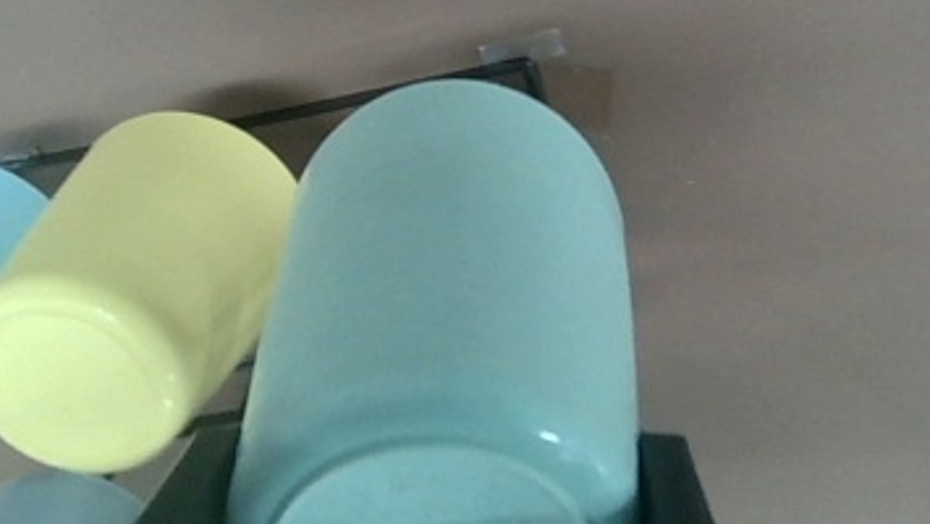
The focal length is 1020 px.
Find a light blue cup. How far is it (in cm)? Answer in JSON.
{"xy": [436, 475], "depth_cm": 13.1}
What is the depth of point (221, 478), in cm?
14.2
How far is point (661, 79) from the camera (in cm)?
37.3
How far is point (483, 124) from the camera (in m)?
0.19
